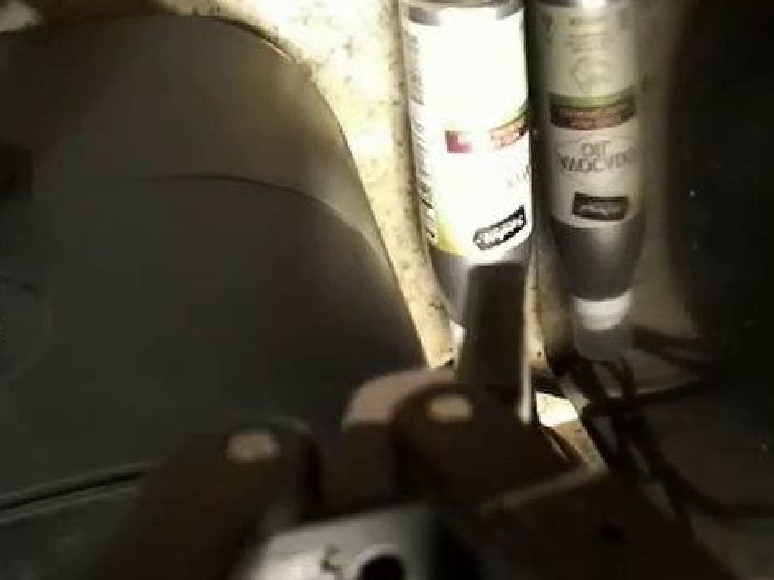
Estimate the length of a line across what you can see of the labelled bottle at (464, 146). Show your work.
Real size ≈ 5.1 cm
Edges: (415, 150), (530, 141)
Apparent size = √((530 - 415)² + (150 - 141)²) = 115 px
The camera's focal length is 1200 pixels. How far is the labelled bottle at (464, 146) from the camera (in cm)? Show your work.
Depth = focal length × real size / apparent size = 1200 × 5.1 / 115 = 53.2 cm
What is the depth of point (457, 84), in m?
0.51
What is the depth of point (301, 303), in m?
0.34
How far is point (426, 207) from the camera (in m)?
0.56
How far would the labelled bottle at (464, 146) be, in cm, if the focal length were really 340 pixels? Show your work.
Depth = focal length × real size / apparent size = 340 × 5.1 / 115 = 15.1 cm
